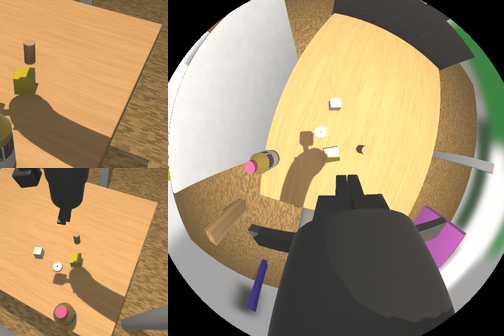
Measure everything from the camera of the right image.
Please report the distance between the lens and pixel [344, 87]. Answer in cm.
Roughly 32.7 centimetres

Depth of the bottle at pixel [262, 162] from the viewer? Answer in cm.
Roughly 24.6 centimetres

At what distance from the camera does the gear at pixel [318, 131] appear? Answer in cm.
Roughly 34.3 centimetres

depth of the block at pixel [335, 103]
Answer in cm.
Roughly 30.4 centimetres

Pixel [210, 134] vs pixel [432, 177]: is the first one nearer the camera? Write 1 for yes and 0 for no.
1

